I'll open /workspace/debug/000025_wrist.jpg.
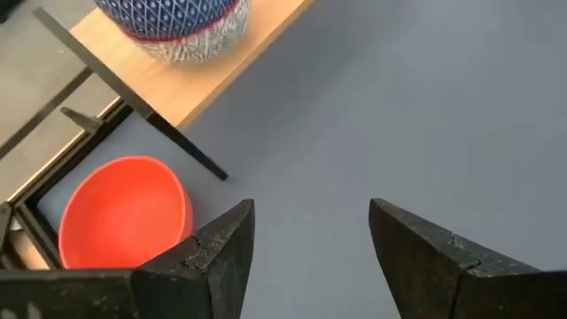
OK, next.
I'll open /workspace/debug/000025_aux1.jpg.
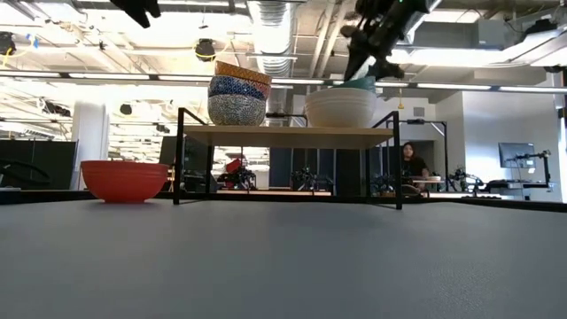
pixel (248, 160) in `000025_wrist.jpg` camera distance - 15.8 inches.
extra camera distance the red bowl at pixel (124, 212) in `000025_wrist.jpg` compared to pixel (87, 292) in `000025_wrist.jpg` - 13.6 inches.
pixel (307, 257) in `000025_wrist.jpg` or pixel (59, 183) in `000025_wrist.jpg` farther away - Pixel (59, 183) in `000025_wrist.jpg`.
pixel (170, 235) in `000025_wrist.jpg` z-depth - 14.5 inches.
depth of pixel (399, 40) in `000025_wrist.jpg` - 17.1 inches.
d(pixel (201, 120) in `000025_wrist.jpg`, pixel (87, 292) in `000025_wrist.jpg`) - 16.5 inches.
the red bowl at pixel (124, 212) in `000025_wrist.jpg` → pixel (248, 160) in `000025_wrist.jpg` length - 7.0 inches.
